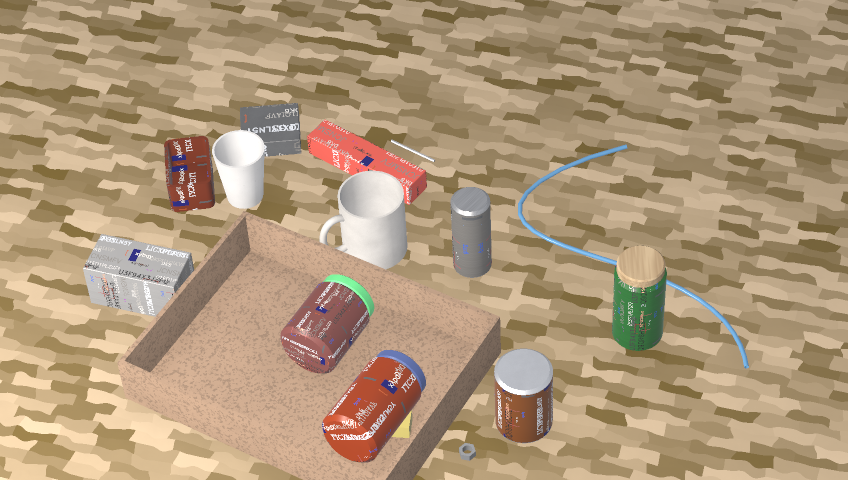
Please tell me the depth of the box at pixel (135,274) as seen from the camera.
It's roughly 2.89 m from the lens.
Is the cup at pixel (241,167) nearer than 7 m to the camera or not? Return a boolean.
true
Straight-line distance, the box at pixel (135,274) to the cup at pixel (241,167)?
It comes to 0.22 m.
How far is the jar at pixel (327,324) from the can at pixel (471,232)?
That's roughly 0.24 m.
Estimate the camera's range to the jar at pixel (327,324).
I'd say 2.80 m.
